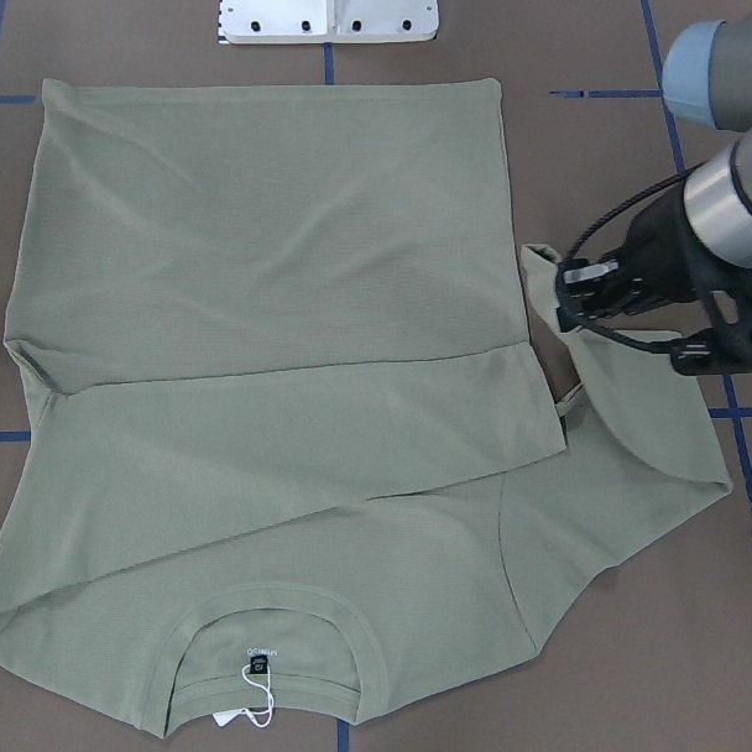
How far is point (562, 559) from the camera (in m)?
0.785
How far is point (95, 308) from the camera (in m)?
0.873
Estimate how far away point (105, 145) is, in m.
0.959
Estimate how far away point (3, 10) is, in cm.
102.8
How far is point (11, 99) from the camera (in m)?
0.976
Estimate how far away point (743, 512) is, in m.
0.815
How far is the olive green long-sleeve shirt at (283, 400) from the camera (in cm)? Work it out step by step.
Actual size ≈ 68.6 cm
Opposite edges: (274, 75), (292, 724)
Size in the image = √((292 − 274)² + (724 − 75)²) = 649 px
Focal length ≈ 850 px
Distance = focal length × actual size ÷ size in the image = 850 × 68.6 ÷ 649 = 89.8 cm
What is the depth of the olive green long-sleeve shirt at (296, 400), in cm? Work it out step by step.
Actual size ≈ 51.4 cm
Opposite edges: (29, 408), (563, 393)
Size in the image = √((563 − 29)² + (408 − 393)²) = 534 px
Distance = focal length × actual size ÷ size in the image = 850 × 51.4 ÷ 534 = 81.8 cm
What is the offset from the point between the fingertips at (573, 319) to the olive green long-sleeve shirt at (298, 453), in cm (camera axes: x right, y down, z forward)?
-24.1, 12.8, 9.9
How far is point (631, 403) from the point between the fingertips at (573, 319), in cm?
17.5
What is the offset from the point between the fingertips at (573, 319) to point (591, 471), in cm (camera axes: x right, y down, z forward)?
4.0, 14.7, 10.6
